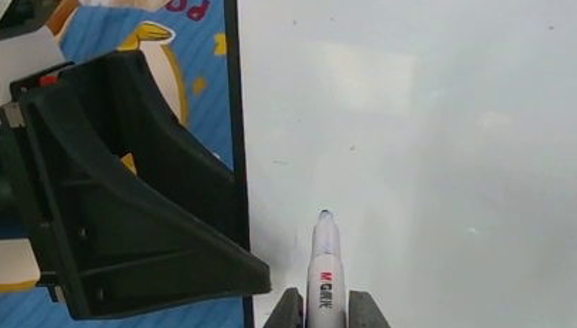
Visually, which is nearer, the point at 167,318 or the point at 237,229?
the point at 237,229

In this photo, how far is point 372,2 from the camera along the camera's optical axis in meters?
0.233

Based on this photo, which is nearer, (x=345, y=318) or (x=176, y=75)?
(x=345, y=318)

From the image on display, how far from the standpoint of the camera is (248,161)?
0.277 meters

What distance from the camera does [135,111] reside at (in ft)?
0.978

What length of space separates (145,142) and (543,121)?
0.180 m

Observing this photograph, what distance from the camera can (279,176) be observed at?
27.4cm

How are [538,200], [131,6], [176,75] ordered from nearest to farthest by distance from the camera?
1. [538,200]
2. [176,75]
3. [131,6]

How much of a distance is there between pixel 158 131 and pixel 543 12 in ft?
0.576

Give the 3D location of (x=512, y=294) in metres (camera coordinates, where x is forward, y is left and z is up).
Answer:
(0.250, -0.095, -0.055)

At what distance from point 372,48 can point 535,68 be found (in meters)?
0.060

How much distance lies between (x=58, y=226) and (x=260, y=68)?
0.101m

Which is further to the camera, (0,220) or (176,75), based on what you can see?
(176,75)

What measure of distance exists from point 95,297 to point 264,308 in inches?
3.54

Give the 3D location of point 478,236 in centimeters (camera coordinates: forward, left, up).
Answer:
(24.7, -7.9, -3.0)

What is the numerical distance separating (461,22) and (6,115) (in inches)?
6.83

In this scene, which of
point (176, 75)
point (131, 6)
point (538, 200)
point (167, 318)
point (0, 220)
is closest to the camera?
point (538, 200)

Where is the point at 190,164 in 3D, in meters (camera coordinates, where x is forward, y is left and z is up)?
(0.296, 0.046, -0.001)

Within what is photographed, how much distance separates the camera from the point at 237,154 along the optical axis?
27.8 cm

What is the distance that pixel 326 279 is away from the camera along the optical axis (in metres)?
0.145

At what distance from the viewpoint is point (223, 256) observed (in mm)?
247

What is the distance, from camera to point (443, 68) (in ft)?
0.756

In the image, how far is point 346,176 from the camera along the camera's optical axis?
0.261 meters
